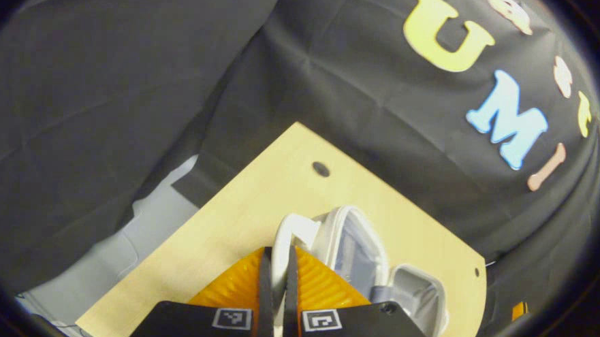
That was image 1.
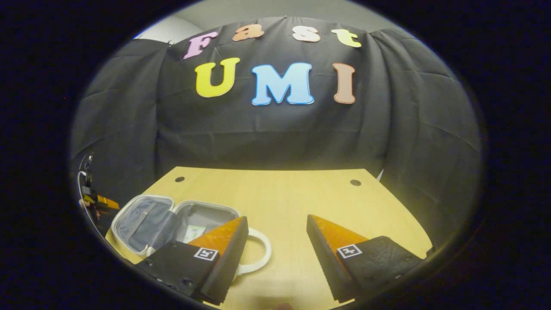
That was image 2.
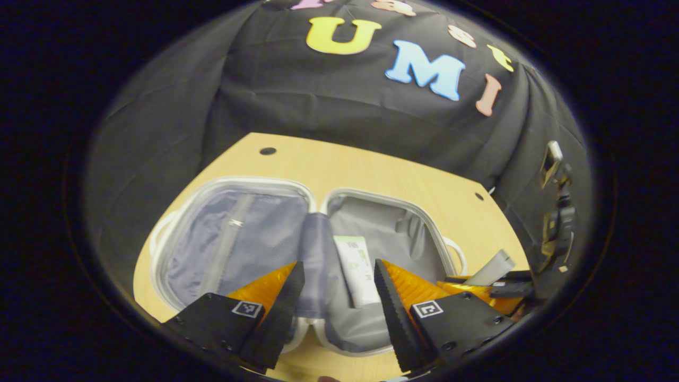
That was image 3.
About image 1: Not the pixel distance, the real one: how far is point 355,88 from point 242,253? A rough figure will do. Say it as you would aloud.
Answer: thirty-two inches
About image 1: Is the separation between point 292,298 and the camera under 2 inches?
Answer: no
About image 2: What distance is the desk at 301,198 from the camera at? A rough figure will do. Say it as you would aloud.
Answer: nineteen inches
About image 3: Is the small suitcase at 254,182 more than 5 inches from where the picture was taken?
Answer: yes
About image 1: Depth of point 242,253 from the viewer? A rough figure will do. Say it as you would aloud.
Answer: fourteen inches
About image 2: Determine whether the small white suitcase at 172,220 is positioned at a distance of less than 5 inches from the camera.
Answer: no
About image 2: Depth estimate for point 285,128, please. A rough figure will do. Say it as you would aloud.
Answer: twenty-nine inches
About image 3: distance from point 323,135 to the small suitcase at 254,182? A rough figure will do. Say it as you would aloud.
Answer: twenty-seven inches
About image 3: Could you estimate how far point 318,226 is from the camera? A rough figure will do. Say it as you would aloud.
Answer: ten inches
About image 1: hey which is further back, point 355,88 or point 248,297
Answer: point 355,88
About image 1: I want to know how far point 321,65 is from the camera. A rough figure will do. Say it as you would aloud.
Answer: thirty-three inches
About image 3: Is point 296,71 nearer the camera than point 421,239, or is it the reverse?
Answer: point 421,239
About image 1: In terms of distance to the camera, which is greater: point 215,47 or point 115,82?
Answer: point 215,47
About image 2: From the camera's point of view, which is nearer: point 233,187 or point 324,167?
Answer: point 233,187
